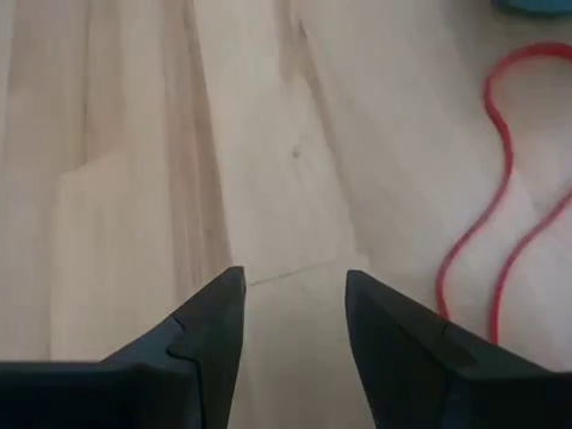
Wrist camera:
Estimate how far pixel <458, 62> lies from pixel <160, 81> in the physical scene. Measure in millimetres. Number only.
127
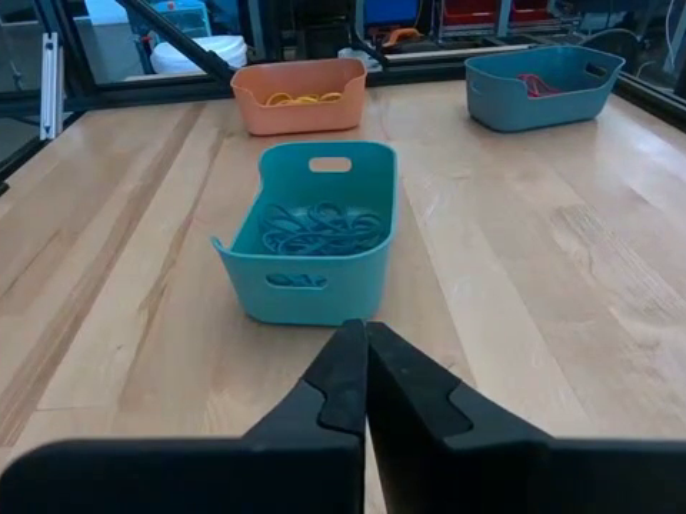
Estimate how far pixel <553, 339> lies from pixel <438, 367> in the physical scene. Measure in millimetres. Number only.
215
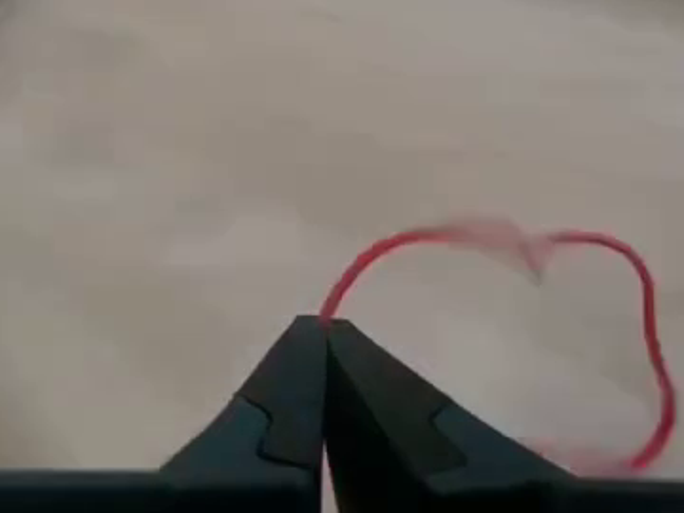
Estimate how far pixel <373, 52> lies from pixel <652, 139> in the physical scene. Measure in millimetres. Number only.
116
